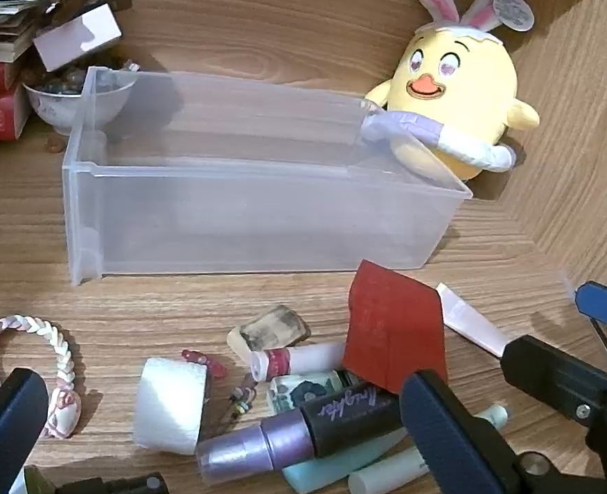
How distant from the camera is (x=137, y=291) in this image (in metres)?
0.230

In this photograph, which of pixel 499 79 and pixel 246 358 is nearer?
pixel 246 358

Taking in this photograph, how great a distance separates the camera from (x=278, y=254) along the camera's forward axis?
26.6cm

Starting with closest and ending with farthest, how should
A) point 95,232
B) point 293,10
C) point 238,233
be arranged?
point 95,232 → point 238,233 → point 293,10

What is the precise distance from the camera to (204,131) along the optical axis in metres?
0.352

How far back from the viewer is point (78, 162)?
0.583 ft

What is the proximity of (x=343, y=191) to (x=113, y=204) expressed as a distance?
128 millimetres

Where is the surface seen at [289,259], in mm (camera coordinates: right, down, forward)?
(-9, 8, 273)

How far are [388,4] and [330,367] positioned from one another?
42.8cm

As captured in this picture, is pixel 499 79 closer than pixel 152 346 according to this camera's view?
No

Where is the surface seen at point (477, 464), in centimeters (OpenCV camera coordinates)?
(3.6, 4.2, 7.1)

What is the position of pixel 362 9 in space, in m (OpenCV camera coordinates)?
(0.080, -0.273, 0.440)

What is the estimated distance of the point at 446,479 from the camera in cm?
8.1

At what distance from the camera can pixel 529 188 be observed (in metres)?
0.444

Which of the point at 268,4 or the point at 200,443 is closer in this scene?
the point at 200,443

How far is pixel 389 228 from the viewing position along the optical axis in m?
0.281

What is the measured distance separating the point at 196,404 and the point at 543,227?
428 millimetres

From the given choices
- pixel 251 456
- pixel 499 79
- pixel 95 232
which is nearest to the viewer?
pixel 251 456

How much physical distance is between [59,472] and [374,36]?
514 mm

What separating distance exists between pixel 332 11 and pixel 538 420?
1.439 ft

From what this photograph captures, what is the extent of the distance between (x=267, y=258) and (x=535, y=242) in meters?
0.340

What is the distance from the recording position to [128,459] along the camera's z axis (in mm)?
154

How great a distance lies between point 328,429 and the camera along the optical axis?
0.515ft
